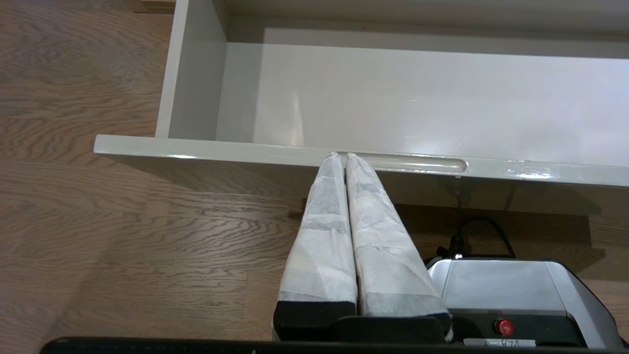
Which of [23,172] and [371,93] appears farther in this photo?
[23,172]

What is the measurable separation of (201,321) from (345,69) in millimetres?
722

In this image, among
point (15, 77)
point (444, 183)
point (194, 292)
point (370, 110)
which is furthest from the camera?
point (15, 77)

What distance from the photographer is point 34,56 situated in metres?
1.002

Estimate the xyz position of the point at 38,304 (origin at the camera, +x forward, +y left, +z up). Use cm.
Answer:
(85.8, 75.1, -33.6)

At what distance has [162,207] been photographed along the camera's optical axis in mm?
900

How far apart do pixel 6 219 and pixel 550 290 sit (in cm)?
136.5

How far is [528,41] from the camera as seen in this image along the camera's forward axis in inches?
21.30

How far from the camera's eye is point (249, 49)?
554 millimetres

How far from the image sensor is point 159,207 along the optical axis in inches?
35.42

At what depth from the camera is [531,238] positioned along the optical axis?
86.2 cm

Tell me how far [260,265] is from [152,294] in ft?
0.988

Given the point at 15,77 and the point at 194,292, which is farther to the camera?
the point at 15,77

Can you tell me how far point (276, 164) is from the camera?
0.307 metres

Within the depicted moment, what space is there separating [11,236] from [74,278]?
0.760ft

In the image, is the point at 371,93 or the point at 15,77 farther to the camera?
the point at 15,77

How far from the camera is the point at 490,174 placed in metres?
0.300

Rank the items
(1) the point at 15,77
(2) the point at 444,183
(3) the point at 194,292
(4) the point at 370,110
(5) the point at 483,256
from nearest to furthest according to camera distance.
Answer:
1. (2) the point at 444,183
2. (4) the point at 370,110
3. (5) the point at 483,256
4. (3) the point at 194,292
5. (1) the point at 15,77

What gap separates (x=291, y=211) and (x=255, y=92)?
42.3 centimetres

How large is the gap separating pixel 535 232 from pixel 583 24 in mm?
552

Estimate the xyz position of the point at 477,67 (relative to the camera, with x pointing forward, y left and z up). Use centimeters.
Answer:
(53.7, -27.1, 19.0)

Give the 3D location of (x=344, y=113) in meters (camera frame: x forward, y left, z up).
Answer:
(0.529, -0.046, 0.110)

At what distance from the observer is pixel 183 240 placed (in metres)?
0.880
